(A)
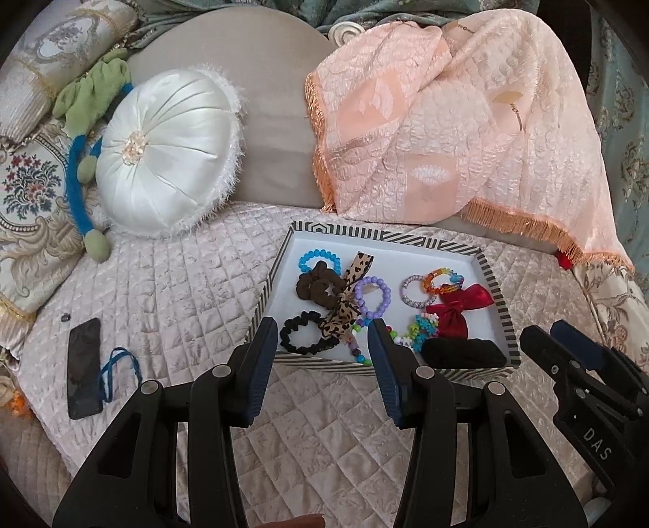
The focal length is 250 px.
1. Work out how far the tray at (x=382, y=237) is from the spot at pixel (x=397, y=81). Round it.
Approximately 29 centimetres
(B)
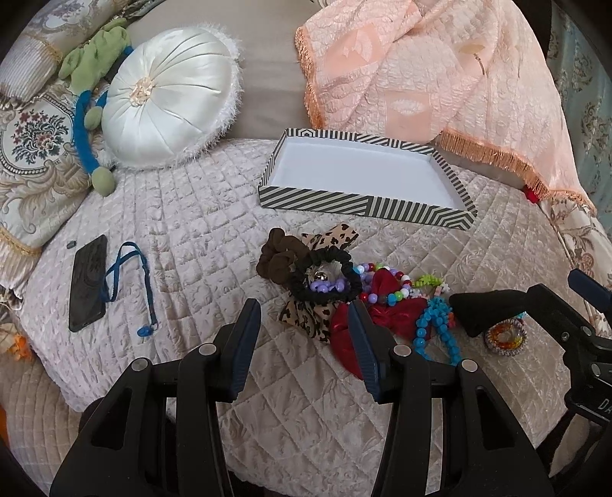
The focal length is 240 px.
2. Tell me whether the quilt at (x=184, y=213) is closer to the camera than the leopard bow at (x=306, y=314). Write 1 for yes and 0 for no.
0
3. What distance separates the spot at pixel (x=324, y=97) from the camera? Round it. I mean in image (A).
Approximately 40 centimetres
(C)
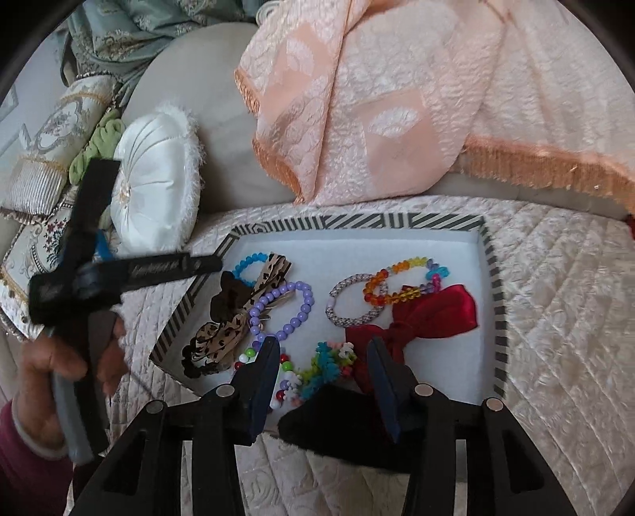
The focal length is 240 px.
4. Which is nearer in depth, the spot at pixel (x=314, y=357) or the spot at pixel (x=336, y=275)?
The spot at pixel (x=314, y=357)
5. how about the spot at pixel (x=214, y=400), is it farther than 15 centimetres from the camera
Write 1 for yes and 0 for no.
0
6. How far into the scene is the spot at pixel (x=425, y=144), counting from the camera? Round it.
Approximately 24 centimetres
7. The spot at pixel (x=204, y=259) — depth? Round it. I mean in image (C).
Approximately 20 centimetres
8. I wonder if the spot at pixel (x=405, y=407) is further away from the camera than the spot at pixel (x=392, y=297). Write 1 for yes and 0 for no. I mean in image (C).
0
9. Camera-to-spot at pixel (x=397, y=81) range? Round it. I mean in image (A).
Approximately 35 centimetres
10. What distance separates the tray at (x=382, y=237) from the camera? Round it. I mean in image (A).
Approximately 39 centimetres
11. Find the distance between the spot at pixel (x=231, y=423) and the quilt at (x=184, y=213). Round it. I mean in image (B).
Approximately 29 centimetres
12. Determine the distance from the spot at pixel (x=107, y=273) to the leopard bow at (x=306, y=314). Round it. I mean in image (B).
Approximately 27 centimetres
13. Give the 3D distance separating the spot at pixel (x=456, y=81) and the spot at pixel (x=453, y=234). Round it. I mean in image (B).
Approximately 35 centimetres
